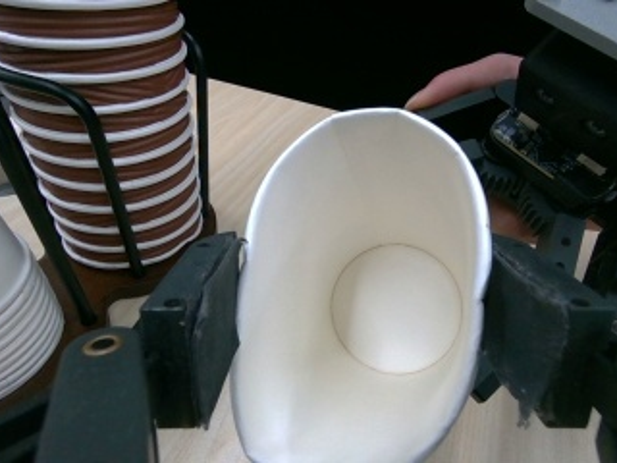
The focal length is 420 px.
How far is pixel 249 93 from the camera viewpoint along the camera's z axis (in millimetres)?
486

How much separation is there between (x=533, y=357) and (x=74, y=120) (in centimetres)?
20.0

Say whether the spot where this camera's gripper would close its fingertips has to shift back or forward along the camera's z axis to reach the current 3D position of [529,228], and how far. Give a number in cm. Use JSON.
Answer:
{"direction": "forward", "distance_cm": 5.7}

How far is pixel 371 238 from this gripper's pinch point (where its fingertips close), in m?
0.03

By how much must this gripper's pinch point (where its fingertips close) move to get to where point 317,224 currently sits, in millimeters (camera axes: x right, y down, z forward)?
(-11, -9, 8)

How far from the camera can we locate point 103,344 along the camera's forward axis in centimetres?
6.6

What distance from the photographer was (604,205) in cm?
15.4

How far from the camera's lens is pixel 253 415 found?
0.09m

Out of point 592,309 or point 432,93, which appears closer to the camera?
point 592,309

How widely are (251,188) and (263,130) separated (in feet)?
0.34

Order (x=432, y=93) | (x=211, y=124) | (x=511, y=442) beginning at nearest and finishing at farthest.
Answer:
(x=432, y=93) → (x=511, y=442) → (x=211, y=124)

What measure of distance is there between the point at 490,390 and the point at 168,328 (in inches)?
3.87

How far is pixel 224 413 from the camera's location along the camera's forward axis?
203mm

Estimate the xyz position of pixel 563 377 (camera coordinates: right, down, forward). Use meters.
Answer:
(0.041, 0.023, 0.065)

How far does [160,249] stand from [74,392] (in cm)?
20.3

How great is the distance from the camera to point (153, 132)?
0.675 ft

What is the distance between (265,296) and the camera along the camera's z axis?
10.3 cm

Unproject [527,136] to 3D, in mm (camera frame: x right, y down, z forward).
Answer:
(81, -36, 152)

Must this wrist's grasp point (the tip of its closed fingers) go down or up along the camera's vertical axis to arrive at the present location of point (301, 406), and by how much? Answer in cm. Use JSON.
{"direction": "down", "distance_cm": 3.4}

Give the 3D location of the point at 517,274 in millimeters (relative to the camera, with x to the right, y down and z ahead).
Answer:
(39, 8, 76)

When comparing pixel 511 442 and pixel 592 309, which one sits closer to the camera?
pixel 592 309

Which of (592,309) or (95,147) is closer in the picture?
(592,309)

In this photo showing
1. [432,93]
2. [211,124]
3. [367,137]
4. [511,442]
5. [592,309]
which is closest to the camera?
[592,309]

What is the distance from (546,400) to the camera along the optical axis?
67mm

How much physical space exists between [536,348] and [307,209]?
64 millimetres

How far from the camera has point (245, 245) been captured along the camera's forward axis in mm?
98
